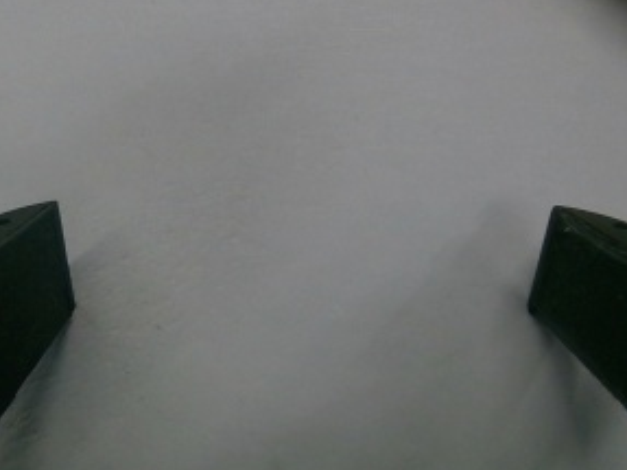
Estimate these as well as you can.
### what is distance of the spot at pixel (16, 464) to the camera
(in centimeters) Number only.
8

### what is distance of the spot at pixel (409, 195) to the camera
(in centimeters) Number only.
11

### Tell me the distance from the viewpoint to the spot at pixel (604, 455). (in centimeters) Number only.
9

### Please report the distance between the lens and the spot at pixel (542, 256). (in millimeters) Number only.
89

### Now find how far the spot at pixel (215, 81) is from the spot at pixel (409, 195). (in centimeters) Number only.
6

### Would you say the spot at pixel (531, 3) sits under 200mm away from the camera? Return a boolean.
true

